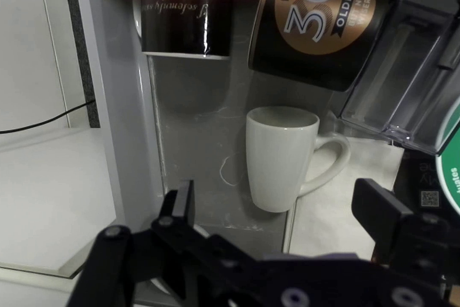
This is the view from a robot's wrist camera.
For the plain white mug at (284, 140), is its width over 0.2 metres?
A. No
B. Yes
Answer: A
